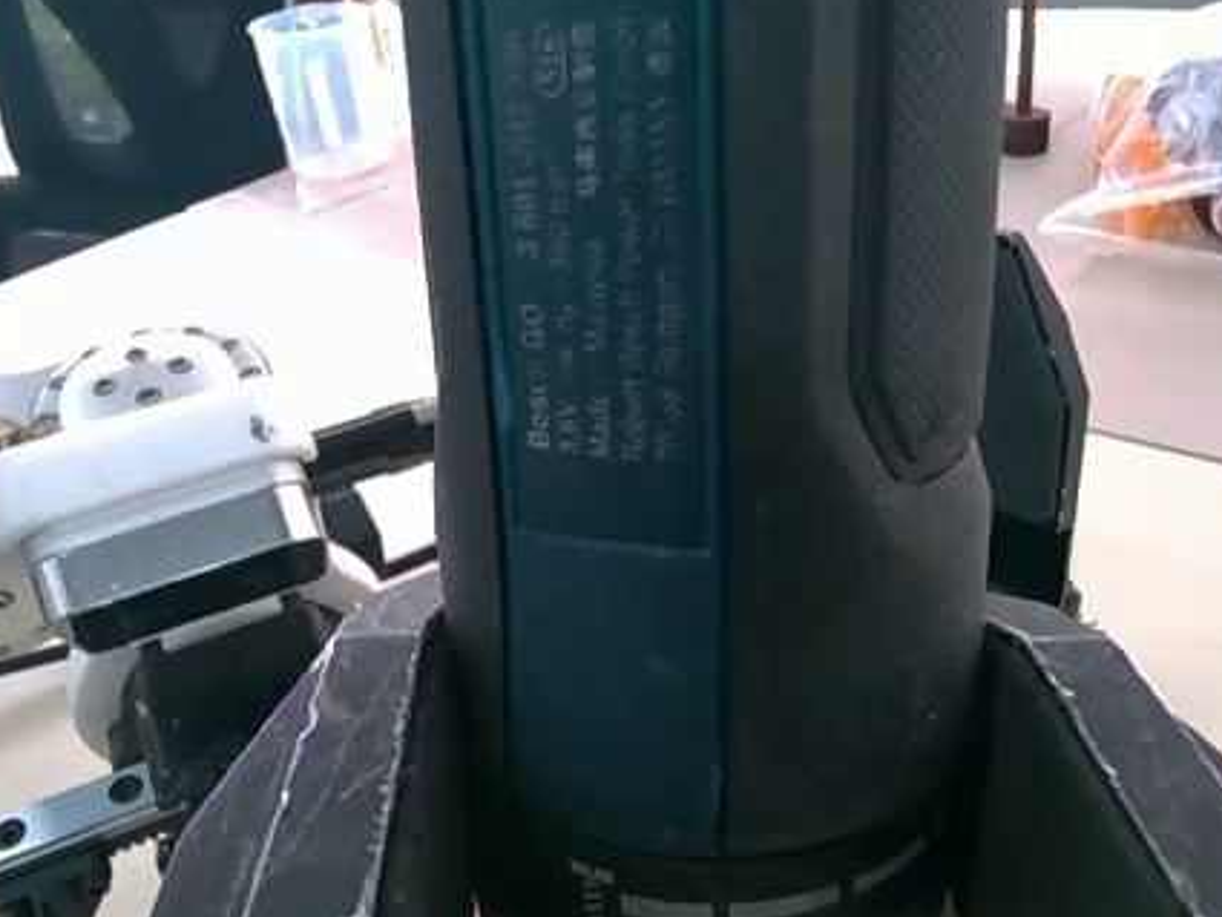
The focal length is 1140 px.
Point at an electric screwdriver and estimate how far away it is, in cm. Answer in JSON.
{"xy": [705, 21], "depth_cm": 5.8}
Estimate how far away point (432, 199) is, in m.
0.067
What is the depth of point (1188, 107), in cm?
49.9
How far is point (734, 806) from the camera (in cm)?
7.1
